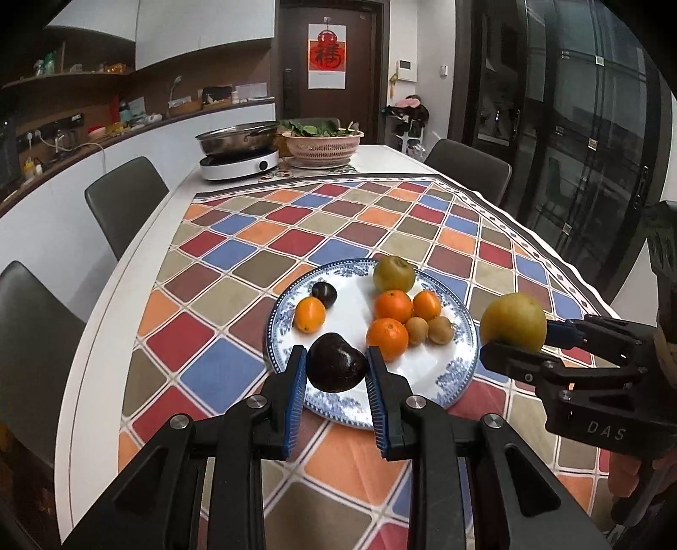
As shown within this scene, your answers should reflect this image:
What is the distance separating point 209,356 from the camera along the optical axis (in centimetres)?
23.8

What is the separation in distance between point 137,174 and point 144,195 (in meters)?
0.090

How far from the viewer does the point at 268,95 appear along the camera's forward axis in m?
1.569

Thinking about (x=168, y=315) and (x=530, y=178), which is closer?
(x=168, y=315)

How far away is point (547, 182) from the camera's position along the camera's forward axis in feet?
3.323

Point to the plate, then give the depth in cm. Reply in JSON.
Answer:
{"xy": [458, 369], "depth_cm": 21.8}

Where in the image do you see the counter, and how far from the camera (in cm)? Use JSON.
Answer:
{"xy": [381, 158], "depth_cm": 86.8}

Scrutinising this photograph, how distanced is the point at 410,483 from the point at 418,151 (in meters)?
2.173

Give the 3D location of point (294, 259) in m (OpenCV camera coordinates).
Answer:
(-0.058, -0.040, 0.363)

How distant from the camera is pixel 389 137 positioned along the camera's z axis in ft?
6.619

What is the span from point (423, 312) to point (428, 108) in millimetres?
2203

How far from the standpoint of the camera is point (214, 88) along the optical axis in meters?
1.377

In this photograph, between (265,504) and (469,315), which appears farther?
(469,315)

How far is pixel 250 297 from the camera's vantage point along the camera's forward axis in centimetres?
30.6

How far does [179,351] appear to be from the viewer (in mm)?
239

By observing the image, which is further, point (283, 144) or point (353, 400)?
point (283, 144)

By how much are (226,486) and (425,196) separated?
0.635 metres

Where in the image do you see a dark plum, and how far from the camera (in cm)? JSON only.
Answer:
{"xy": [337, 369], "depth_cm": 10.8}

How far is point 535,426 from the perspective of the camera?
17.0 centimetres

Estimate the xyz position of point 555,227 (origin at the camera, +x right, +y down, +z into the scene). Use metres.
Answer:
(1.218, -0.331, 1.028)

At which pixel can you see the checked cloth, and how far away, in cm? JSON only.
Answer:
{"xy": [236, 253], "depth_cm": 37.7}
